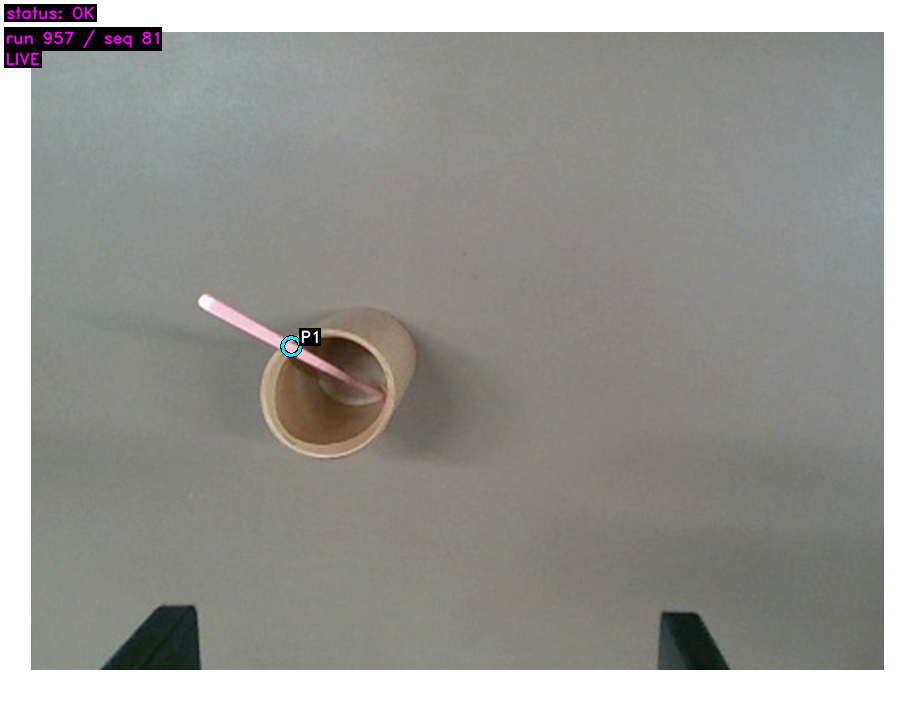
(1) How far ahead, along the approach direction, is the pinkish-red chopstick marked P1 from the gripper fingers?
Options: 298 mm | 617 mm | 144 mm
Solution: 298 mm
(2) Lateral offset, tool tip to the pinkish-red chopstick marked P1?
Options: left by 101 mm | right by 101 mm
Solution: left by 101 mm
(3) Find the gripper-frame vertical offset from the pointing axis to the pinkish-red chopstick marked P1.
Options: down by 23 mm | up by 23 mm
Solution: up by 23 mm
